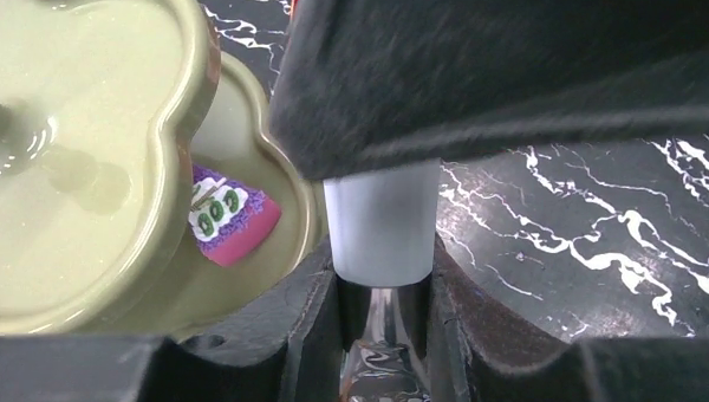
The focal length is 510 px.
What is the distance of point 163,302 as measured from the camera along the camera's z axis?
12.46 inches

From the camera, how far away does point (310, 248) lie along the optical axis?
1.016 feet

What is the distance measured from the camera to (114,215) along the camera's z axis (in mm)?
214

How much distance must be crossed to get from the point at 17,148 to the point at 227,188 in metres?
0.103

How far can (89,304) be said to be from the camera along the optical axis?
194mm

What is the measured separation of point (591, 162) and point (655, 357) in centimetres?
45.1

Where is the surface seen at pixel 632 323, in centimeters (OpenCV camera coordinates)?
(22.3, 9.8, 39.4)

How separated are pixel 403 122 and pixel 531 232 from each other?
397 millimetres

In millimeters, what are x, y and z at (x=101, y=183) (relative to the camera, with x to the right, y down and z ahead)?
(-106, -7, 221)

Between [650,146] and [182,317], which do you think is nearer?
[182,317]

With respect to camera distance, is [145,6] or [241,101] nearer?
[145,6]

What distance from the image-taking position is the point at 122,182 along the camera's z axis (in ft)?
0.718

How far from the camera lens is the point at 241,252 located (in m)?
0.318

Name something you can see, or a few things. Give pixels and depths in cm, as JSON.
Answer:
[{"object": "white-handled utensil", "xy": [379, 228], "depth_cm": 9.9}, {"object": "pink-and-purple toy cake", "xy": [226, 216], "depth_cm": 29.4}]

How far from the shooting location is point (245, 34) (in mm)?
537

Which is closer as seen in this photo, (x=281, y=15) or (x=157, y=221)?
(x=157, y=221)

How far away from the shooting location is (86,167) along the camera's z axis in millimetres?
225

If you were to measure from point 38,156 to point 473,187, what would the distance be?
32.7 cm
